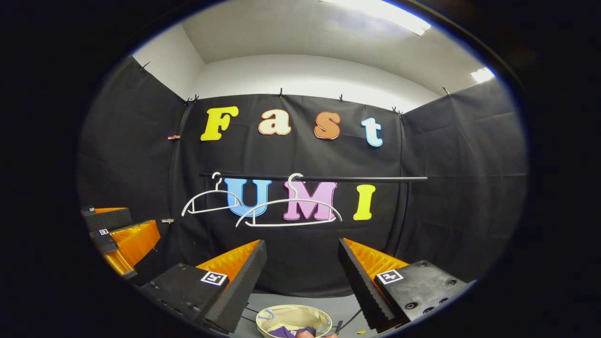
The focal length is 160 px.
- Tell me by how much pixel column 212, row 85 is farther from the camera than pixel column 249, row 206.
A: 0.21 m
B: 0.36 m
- A
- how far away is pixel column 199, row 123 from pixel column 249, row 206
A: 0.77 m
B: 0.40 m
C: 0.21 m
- A
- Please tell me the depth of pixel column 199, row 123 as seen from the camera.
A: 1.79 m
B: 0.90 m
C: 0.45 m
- B
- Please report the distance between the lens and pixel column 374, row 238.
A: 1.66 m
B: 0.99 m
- B
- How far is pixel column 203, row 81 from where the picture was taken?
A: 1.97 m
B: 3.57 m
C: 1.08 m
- C
